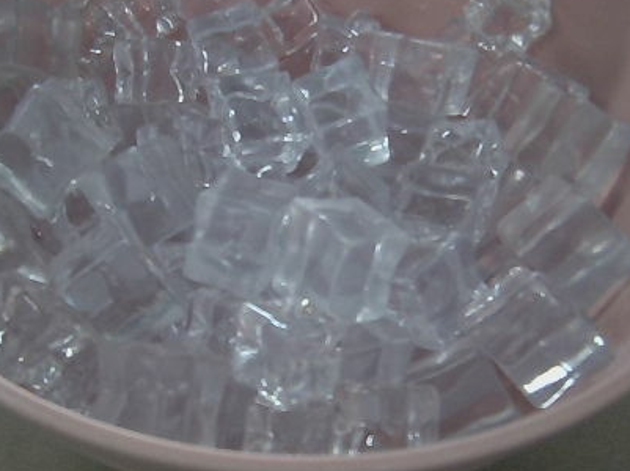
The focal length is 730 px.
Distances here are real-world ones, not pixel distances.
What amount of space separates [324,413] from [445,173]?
0.08 meters

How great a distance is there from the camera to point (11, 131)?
17.1cm

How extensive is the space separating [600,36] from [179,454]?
16.9 cm

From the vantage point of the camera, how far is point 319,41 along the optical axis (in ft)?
0.75

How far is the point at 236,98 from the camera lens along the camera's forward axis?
0.669 feet

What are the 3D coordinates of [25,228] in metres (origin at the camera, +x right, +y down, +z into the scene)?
(-0.067, -0.002, 0.165)

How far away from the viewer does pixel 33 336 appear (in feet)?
0.50

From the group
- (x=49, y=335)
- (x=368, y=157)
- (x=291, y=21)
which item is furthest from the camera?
(x=291, y=21)

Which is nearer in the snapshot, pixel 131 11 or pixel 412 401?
pixel 412 401

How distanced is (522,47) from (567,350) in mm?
101

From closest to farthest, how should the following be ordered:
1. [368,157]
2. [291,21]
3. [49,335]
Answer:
[49,335] → [368,157] → [291,21]

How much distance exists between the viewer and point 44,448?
0.671ft

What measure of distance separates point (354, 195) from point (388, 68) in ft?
0.18

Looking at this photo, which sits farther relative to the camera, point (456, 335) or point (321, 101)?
point (321, 101)

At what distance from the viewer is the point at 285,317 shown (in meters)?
0.16

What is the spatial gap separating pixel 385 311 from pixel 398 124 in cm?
6.6

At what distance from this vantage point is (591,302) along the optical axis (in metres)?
0.18

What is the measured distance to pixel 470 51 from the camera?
22.3 cm

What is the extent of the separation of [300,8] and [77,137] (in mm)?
94

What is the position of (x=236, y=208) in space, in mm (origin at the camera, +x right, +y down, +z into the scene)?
(-19, -7, 177)

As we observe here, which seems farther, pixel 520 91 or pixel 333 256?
pixel 520 91

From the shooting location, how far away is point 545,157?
205mm

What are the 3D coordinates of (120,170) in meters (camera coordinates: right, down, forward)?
(-0.048, -0.016, 0.179)
